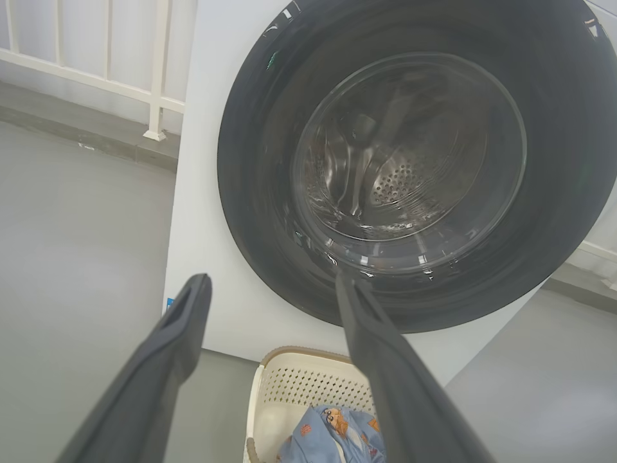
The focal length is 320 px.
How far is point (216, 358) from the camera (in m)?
0.639
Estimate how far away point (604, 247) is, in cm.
130.4
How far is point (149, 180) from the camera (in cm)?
111.5
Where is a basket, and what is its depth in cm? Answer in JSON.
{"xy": [304, 377], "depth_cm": 57.6}
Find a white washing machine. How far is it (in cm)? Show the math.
Location: (404, 126)
Edge pixels: (179, 152), (604, 203)
Size in the image = √((604 − 179)² + (203 − 152)²) = 428 px
Actual size ≈ 52.5 cm
Depth = focal length × actual size / size in the image = 320 × 52.5 / 428 = 39.3 cm
